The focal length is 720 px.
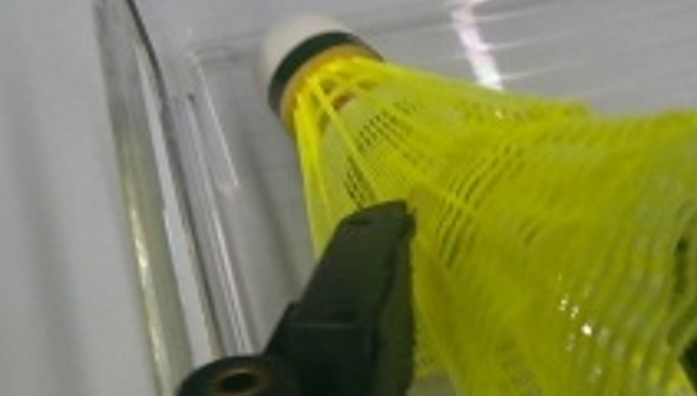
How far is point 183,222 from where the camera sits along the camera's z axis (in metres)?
0.173

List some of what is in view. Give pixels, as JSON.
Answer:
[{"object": "yellow shuttlecock", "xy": [576, 245]}]

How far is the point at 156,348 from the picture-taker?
6.29 inches

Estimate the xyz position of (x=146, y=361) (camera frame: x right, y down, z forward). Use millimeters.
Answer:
(-41, 34, 158)

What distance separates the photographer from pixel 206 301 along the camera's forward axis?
164mm

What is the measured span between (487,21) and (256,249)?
0.092 m

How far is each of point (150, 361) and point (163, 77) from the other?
0.073 m

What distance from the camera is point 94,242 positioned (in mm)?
171

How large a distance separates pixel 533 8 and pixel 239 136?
3.60 inches

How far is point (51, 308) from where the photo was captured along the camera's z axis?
0.164 meters

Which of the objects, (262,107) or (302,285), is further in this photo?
(262,107)

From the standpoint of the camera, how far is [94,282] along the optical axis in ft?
0.548

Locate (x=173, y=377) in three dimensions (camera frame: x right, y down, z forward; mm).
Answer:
(-35, 37, 157)

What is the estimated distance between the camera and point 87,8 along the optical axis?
20.2 cm

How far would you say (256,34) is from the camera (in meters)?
0.198

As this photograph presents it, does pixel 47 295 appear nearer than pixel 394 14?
Yes

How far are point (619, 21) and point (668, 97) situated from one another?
0.095 feet

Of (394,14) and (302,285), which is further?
(394,14)
